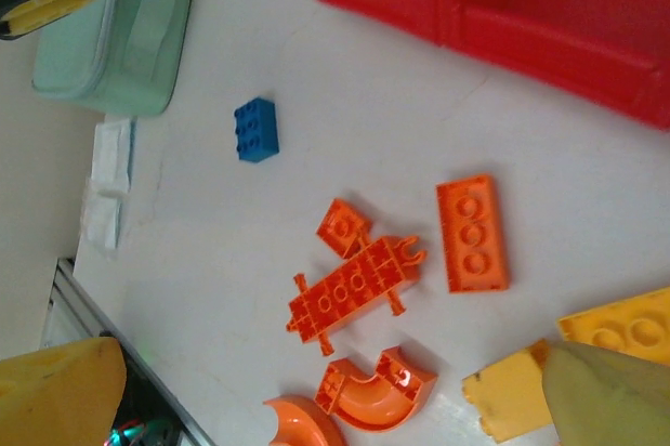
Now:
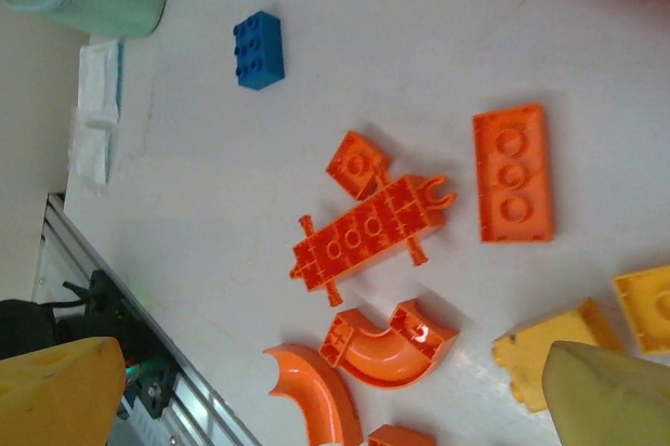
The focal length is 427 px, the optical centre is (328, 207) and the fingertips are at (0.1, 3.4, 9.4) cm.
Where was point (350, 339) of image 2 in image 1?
[341, 386]
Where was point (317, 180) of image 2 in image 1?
[309, 241]
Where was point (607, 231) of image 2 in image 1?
[551, 279]
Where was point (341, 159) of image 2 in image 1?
[329, 223]
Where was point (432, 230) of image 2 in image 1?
[408, 283]
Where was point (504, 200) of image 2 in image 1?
[466, 256]
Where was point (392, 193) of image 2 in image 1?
[372, 252]
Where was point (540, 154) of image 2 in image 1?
[493, 216]
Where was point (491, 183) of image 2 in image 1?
[455, 241]
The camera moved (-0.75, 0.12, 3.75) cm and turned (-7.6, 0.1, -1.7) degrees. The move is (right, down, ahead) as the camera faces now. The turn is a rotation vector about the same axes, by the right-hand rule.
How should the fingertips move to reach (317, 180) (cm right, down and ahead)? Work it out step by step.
Same point in image 1: (309, 241)
Lens distortion: small
Without the rotation = (309, 241) rotated by (7.6, -0.1, 1.7) degrees = (308, 184)
Shift in x = 308 − 317 = -9 px, too small to triangulate
Depth ≈ 29.6 cm
Right of the camera = (x − centre x) × depth ÷ focal length = (317 − 328) × 29.6 ÷ 427 = -0.8 cm
Down from the camera = (y − centre y) × depth ÷ focal length = (180 − 207) × 29.6 ÷ 427 = -1.9 cm
From the fingertips = (right, down, depth) − fingertips = (-0.8, -1.9, 29.6) − (0.1, 3.4, 9.4) = (-0.9, -5.3, 20.2) cm
Would the fingertips close on that exact spot? no
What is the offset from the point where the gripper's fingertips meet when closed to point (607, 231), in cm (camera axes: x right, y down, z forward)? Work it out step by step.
Same point in image 1: (551, 279)
Lens distortion: small
Without the rotation = (551, 279) rotated by (7.6, -0.1, 1.7) degrees = (546, 228)
Shift in x = 546 − 607 = -61 px
Pixels from centre = 546 − 328 = 218 px
Depth = (focal length × move right − pixels from centre × move ahead) ÷ shift = (427 × (-0.75) − 218 × 3.75) ÷ (-61) = (-320.25 − 817.5) ÷ (-61) = -1137.75 ÷ (-61) = 18.7 cm
Right of the camera ≈ 12.4 cm
Down from the camera ≈ 1.0 cm
From the fingertips = (right, down, depth) − fingertips = (12.4, 1.0, 18.7) − (0.1, 3.4, 9.4) = (12.3, -2.4, 9.3) cm
Would the fingertips close on that exact spot? no
